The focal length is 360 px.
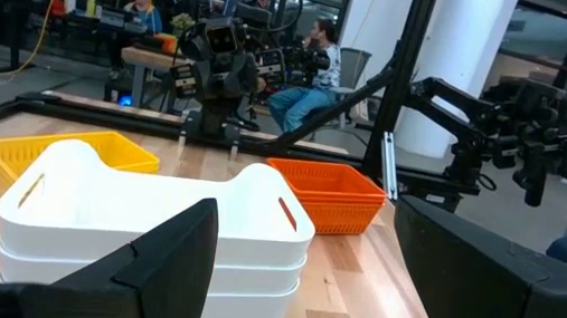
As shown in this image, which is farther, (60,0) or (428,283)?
(60,0)

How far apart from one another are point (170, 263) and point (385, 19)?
4.542 m

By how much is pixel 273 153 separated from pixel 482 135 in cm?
46.8

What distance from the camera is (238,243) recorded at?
20.1 centimetres

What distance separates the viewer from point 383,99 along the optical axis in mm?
813

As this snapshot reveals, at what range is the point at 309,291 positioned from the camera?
40.0 cm

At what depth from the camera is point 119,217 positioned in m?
0.324

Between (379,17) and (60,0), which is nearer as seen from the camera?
(60,0)

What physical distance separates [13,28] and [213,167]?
14.067ft

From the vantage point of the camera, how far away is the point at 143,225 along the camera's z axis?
0.331 m

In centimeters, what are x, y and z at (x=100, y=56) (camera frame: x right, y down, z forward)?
(-203.1, -113.9, 391.0)

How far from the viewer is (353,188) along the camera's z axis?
0.626m

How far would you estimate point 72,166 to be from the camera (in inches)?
10.82

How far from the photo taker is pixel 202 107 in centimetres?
75.0

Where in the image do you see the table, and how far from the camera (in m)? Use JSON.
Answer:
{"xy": [342, 271], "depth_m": 0.453}

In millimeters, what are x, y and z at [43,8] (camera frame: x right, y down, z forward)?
(-2477, -1555, 3592)

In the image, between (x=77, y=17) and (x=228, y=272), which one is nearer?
(x=228, y=272)

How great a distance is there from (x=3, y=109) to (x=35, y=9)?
3884 mm
